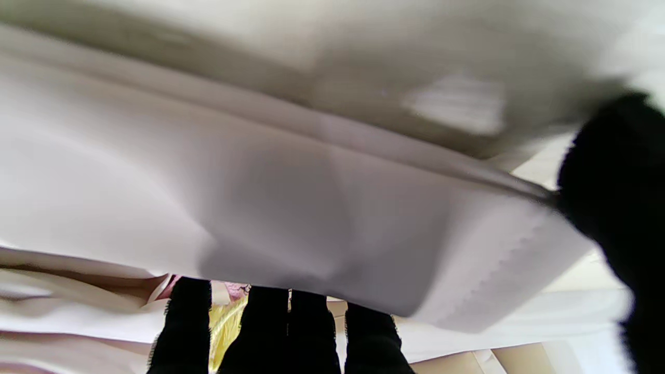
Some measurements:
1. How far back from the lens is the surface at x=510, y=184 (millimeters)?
Looks like 63 millimeters.
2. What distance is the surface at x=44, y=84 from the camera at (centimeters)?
It's about 4.9 centimeters away.
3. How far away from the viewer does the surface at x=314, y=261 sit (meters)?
About 0.078 meters.
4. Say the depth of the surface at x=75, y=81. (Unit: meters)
Approximately 0.049 meters.
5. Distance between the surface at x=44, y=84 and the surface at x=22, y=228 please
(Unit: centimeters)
Just about 4.7 centimeters.
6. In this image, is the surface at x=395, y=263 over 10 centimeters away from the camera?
No.
